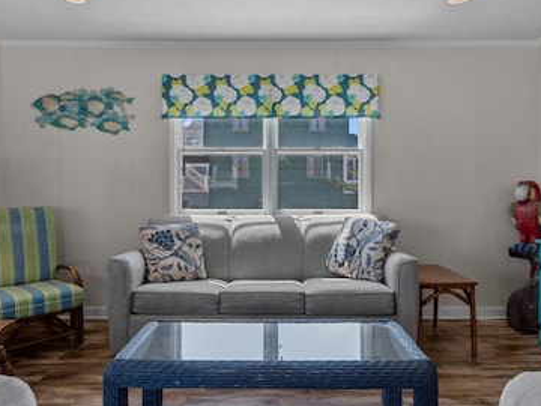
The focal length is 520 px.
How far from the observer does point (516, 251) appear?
13.8 feet

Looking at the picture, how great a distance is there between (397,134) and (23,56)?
3.36m

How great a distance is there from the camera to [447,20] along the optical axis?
393 cm

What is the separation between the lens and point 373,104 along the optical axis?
4495mm

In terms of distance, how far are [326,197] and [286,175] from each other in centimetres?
41

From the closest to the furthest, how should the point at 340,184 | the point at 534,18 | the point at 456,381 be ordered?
1. the point at 456,381
2. the point at 534,18
3. the point at 340,184

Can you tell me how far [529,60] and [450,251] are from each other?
5.94 ft

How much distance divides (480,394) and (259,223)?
6.76ft

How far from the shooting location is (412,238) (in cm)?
459

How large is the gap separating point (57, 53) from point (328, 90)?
7.85 ft

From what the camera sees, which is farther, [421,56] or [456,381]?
[421,56]

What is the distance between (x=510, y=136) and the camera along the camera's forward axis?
455cm

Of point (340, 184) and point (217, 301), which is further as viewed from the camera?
point (340, 184)

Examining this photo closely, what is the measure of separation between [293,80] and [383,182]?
1194 millimetres

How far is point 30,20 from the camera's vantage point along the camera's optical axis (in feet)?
12.9

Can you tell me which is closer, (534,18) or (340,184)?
(534,18)

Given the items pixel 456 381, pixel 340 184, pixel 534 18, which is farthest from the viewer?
pixel 340 184

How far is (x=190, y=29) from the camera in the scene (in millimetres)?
4138

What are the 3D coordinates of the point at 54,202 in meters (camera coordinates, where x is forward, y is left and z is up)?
(4.58, 1.90, 0.01)

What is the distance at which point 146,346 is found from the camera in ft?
7.71

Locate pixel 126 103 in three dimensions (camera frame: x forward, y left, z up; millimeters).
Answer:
(4550, 1260, 881)

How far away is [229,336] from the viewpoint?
259cm

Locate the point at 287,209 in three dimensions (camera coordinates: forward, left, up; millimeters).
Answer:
(4655, -155, -58)
